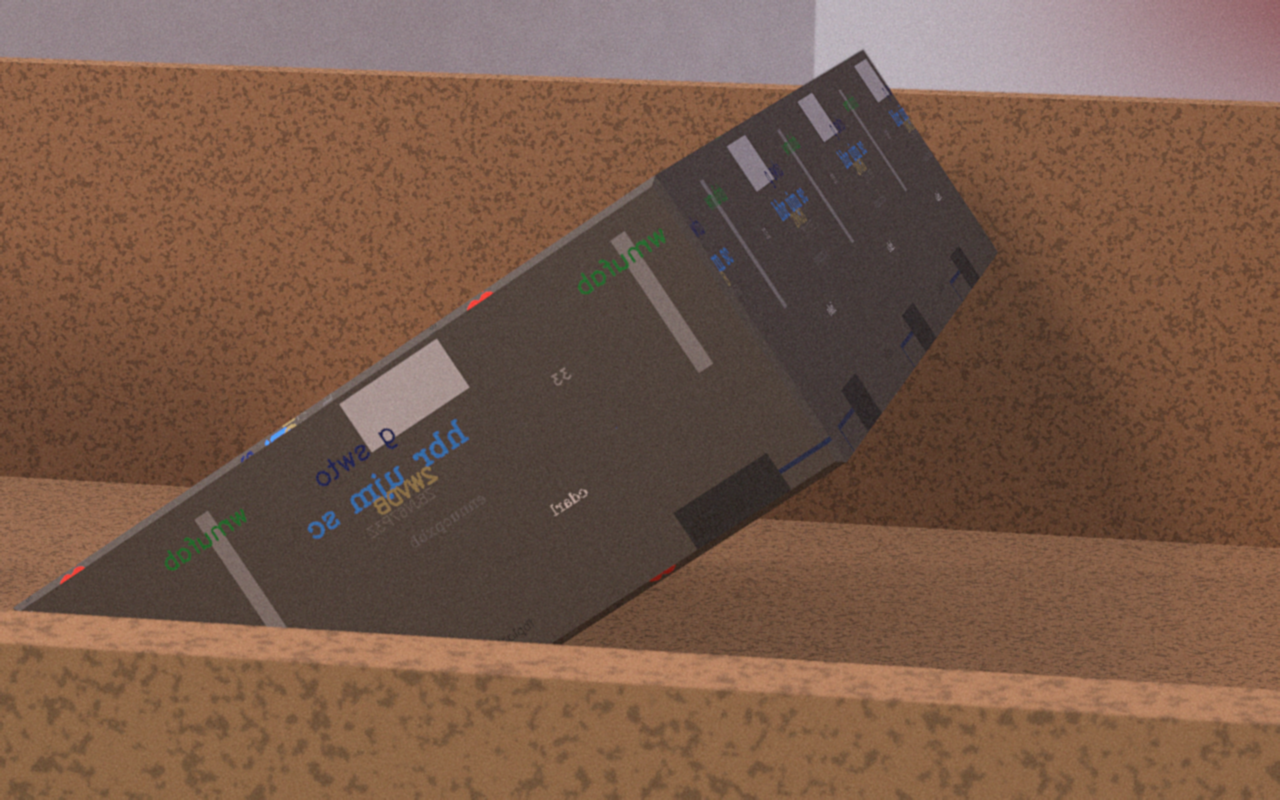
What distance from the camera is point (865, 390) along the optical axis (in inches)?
17.18

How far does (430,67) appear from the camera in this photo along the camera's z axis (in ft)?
16.248

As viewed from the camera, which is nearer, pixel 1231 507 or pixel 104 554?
pixel 104 554

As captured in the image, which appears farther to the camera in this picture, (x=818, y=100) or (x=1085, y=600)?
(x=1085, y=600)

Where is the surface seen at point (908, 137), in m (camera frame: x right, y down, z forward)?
(0.040, -0.039, 0.564)

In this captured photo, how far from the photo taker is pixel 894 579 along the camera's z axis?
1.930 feet

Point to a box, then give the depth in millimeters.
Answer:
[587, 400], 411 millimeters

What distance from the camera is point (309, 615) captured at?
1.381ft

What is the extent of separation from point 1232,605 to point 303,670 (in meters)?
0.358

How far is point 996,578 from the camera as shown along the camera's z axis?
59.0cm

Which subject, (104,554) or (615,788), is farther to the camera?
(104,554)

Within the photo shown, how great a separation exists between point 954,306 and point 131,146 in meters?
0.182

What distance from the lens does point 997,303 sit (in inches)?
24.34

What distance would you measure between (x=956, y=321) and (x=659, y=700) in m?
0.394

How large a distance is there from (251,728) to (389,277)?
1.323ft

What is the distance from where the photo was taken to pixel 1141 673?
0.532m

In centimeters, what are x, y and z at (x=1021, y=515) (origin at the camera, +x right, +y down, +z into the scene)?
(6.3, 1.9, 62.3)

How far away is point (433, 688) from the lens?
0.233 metres
